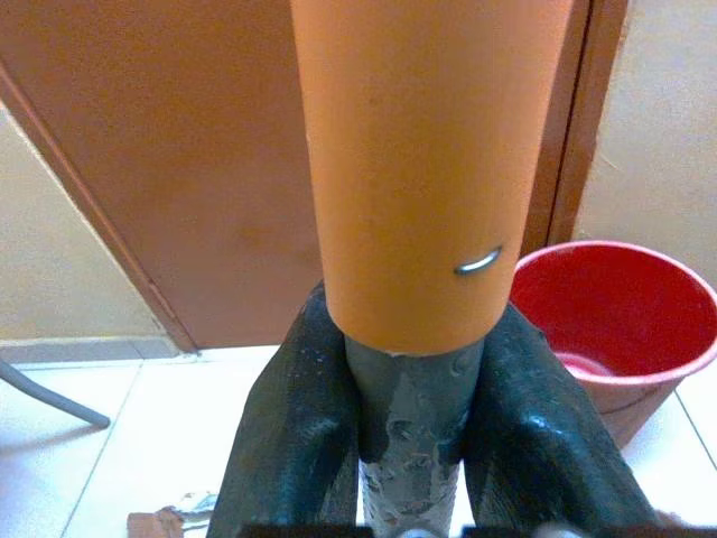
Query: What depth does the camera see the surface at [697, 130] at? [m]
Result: The depth is 0.634 m.
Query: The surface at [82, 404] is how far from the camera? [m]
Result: 0.896 m from the camera.
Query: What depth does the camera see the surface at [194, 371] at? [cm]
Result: Around 100.1 cm.
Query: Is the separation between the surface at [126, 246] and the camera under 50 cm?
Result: No
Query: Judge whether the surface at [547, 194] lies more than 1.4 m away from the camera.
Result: No
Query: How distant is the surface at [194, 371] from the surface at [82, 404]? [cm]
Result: About 21.7 cm, straight-line.
